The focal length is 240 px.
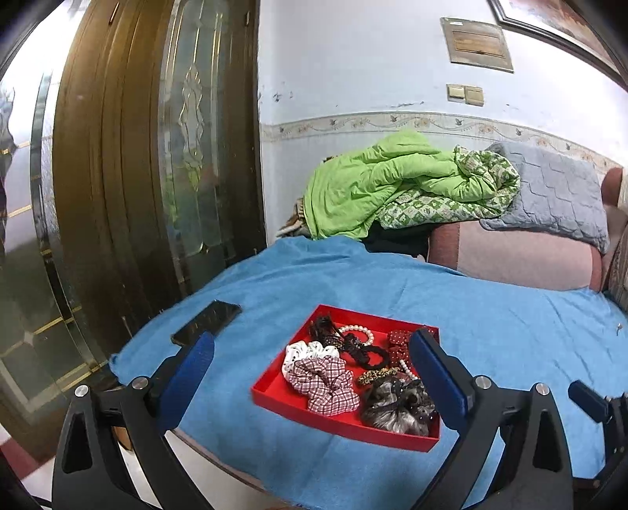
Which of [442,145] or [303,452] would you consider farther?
[442,145]

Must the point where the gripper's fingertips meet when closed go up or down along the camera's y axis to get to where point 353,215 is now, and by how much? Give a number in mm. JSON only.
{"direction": "up", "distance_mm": 198}

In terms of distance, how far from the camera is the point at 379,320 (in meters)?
0.425

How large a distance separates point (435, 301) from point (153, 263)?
92.7cm

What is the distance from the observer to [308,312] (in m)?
0.500

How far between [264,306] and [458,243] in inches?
25.15

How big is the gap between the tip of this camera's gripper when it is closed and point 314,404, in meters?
0.190

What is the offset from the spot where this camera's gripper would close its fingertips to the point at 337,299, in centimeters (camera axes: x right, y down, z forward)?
(5.7, 5.1, 40.8)

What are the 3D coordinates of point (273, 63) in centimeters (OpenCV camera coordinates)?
(-22.6, -116.0, 104.1)

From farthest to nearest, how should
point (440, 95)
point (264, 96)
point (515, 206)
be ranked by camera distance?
1. point (264, 96)
2. point (440, 95)
3. point (515, 206)

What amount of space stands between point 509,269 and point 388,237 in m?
0.463

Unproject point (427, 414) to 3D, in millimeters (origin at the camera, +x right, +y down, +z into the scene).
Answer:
(137, 182, 221)

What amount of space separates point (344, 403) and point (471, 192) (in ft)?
2.431

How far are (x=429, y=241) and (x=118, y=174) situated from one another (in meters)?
1.109

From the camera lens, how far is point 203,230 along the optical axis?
3.215ft

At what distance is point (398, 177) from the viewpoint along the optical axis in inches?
30.54

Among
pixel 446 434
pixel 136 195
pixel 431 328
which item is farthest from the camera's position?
pixel 136 195

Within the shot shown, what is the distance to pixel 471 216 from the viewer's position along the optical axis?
0.677m

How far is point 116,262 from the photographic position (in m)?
0.617

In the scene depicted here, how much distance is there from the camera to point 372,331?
1.418ft

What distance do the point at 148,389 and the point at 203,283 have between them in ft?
3.406

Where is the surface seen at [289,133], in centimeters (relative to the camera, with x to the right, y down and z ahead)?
(-12.2, -68.7, 116.4)

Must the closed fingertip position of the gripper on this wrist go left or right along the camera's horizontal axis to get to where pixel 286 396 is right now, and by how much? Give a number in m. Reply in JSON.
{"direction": "left", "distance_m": 0.035}

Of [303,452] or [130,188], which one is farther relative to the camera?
[130,188]

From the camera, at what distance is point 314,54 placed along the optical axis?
93.3 cm

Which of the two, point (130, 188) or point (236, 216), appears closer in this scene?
point (130, 188)

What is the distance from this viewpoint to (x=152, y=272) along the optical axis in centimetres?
75.8
